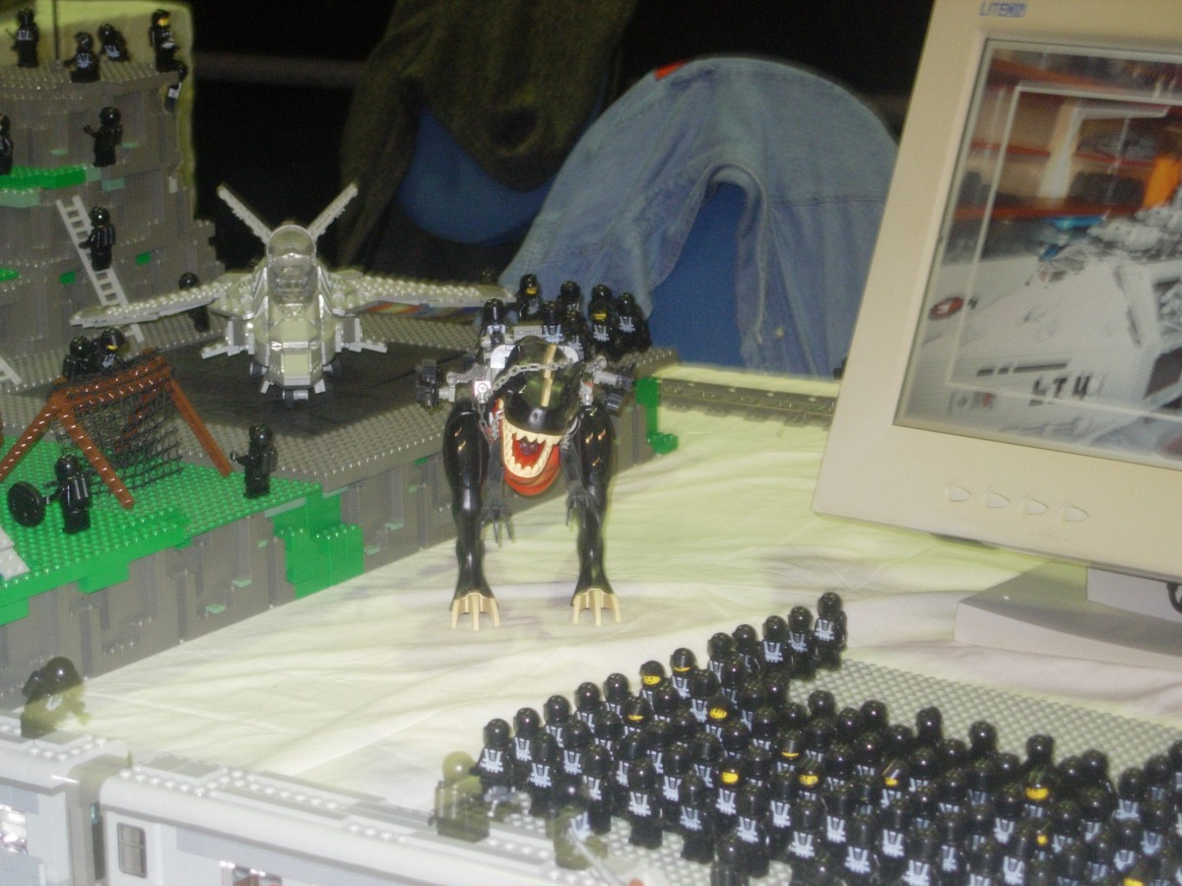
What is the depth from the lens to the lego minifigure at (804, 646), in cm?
212.5
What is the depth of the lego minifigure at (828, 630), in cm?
214.6
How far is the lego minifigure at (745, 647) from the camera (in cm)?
209.5
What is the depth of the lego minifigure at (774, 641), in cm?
210.8
